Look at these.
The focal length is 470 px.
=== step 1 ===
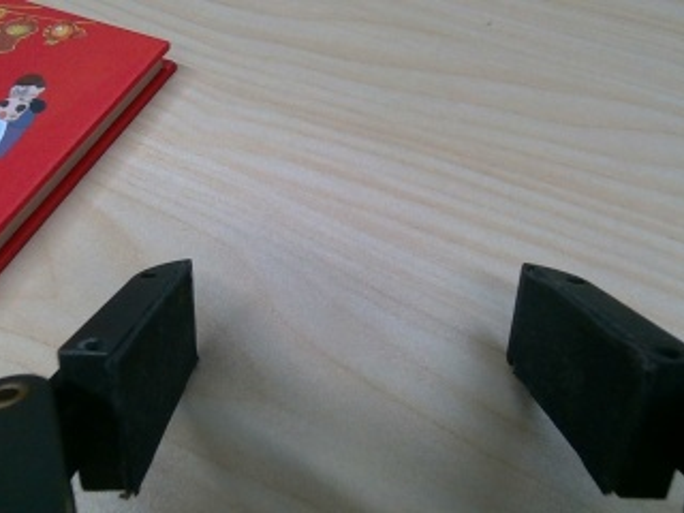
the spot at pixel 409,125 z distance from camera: 0.142 m
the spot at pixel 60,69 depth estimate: 0.130 m
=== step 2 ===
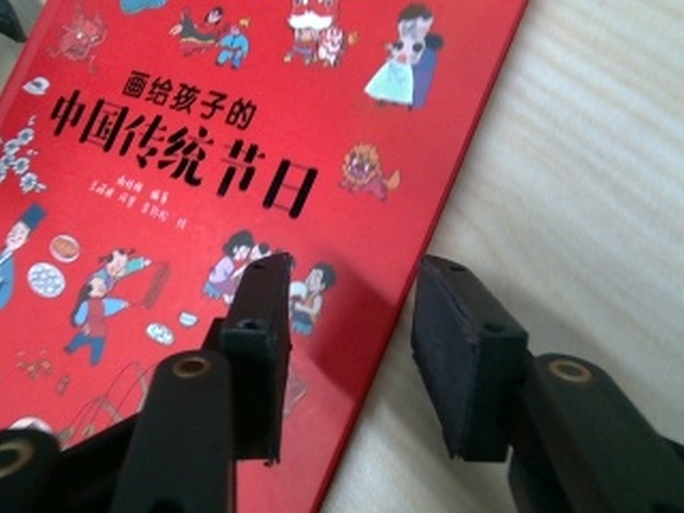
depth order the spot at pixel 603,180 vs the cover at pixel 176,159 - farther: the cover at pixel 176,159
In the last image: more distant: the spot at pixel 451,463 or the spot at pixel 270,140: the spot at pixel 270,140
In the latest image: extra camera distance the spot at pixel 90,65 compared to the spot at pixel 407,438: 0.046 m
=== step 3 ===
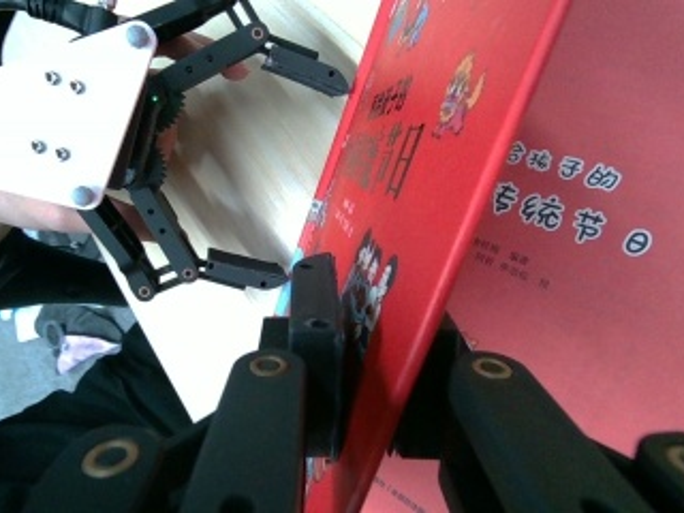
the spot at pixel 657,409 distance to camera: 0.168 m
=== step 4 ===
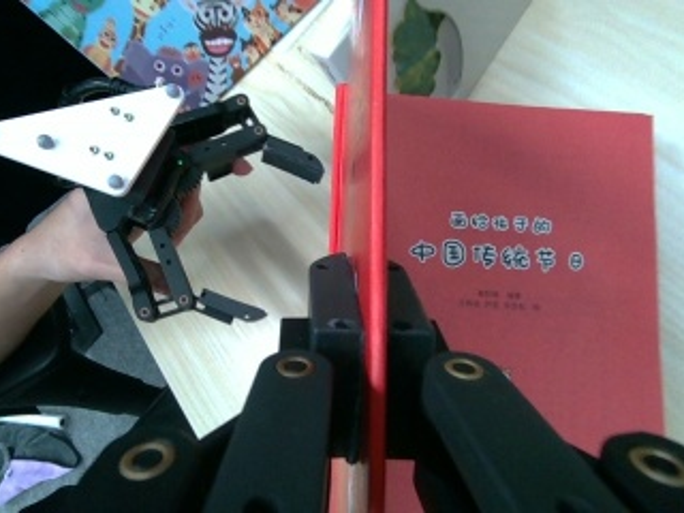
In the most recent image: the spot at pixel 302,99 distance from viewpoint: 0.409 m
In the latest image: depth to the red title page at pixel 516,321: 0.240 m
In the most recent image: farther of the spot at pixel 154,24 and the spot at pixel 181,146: the spot at pixel 154,24
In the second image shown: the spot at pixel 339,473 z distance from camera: 0.121 m
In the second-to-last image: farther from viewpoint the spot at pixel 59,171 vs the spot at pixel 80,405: the spot at pixel 80,405
